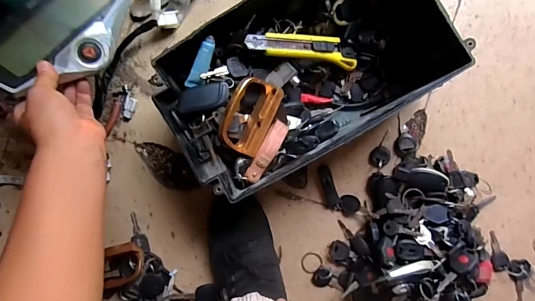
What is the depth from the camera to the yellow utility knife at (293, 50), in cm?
47.0
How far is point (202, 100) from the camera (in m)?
0.427
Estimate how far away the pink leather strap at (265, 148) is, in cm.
45.3
